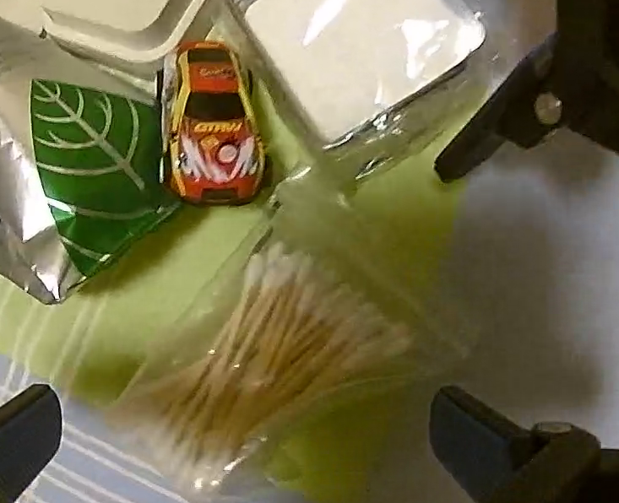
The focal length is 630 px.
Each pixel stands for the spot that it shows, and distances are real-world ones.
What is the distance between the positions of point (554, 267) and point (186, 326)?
0.386 ft

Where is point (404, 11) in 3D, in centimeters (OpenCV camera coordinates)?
(3.0, -7.1, 17.8)

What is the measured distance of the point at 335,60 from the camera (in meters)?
0.183

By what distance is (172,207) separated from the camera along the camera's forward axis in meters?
0.189

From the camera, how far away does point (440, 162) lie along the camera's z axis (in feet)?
0.590

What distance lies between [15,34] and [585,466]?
8.52 inches

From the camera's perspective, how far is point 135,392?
6.92 inches

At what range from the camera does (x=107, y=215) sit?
177 mm

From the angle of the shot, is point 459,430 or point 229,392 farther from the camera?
point 229,392

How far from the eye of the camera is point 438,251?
198 millimetres

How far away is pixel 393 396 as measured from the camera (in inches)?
7.39

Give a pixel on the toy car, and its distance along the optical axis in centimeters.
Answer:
(214, 121), 17.9 centimeters

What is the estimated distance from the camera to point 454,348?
0.190m

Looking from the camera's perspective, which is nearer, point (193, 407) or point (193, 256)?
point (193, 407)

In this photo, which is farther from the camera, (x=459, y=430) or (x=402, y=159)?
(x=402, y=159)

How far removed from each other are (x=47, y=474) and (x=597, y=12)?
8.04 inches

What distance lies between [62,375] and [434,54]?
6.15 inches

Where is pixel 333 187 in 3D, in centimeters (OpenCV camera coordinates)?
(0.8, -2.1, 20.3)
